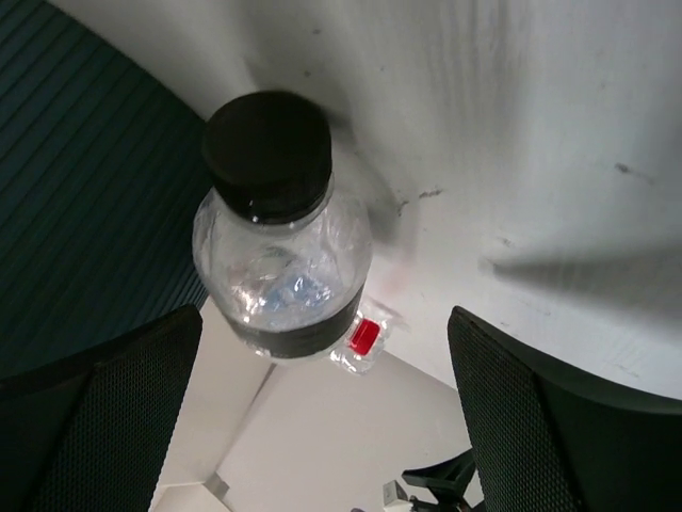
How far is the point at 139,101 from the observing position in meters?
0.153

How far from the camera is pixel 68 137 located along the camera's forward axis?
0.465 ft

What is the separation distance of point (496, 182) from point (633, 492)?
0.062 metres

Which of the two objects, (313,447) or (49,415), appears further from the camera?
(313,447)

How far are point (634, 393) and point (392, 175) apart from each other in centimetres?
7.7

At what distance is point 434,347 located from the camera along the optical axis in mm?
438

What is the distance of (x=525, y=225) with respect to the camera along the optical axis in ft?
0.343

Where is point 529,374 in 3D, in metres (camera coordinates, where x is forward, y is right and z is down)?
(0.085, 0.038, 0.023)

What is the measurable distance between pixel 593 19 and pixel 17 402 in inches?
3.87

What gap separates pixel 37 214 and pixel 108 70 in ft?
0.182

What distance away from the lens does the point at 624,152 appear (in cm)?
6.6

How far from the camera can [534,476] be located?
8.1 cm

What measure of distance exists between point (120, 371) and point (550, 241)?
0.109m

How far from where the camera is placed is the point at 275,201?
10.1 cm

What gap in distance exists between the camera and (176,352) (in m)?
0.127

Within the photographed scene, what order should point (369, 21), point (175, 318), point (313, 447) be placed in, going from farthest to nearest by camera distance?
point (313, 447), point (175, 318), point (369, 21)

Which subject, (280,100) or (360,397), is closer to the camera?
(280,100)

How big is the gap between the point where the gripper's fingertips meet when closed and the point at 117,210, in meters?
0.086

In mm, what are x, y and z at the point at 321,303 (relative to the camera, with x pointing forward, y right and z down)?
(136, -6, 13)

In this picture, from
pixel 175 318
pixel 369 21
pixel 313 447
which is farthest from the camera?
pixel 313 447

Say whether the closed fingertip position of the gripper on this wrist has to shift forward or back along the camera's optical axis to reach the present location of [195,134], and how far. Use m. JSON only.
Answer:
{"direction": "forward", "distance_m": 0.019}

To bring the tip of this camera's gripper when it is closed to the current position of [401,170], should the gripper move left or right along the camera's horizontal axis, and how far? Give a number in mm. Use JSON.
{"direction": "right", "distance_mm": 23}

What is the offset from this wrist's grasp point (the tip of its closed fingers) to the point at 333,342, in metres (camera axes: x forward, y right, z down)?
(0.024, 0.003, 0.017)

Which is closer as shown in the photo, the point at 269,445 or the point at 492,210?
the point at 492,210

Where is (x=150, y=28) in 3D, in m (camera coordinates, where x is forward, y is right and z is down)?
(0.116, -0.054, -0.066)

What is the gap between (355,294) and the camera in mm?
148
